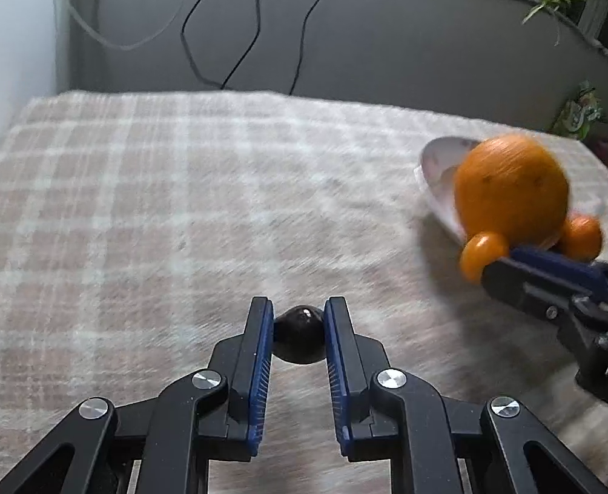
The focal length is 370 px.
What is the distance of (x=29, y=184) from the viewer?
7.84 inches

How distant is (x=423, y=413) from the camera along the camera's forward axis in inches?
2.78

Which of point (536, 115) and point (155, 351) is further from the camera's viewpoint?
point (536, 115)

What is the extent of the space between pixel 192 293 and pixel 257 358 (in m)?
0.098

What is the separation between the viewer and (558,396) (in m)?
0.174

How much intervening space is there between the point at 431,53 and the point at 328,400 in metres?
0.690

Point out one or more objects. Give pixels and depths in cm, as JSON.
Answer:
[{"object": "beige checked cloth", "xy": [161, 198], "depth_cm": 22.1}, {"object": "small dark round fruit", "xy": [300, 334], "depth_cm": 12.0}, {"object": "plate", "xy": [439, 161], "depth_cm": 27.9}, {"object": "big orange", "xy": [512, 192], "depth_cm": 16.8}]

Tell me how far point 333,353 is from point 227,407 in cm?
3.3

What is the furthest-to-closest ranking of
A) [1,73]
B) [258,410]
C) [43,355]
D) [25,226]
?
[1,73] → [25,226] → [43,355] → [258,410]

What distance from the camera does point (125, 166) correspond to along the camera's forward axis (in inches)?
9.16

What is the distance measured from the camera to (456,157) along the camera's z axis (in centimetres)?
29.2

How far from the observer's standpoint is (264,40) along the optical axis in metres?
0.528

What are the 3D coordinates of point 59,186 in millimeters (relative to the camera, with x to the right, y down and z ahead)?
(-161, -37, 205)

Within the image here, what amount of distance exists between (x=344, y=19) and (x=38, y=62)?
47.6 centimetres

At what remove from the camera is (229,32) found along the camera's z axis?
496mm

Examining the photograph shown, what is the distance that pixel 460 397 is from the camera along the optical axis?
16.8 centimetres

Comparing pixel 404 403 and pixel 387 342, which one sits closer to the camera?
pixel 404 403

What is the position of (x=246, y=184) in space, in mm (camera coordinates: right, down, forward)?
(-39, -42, 248)
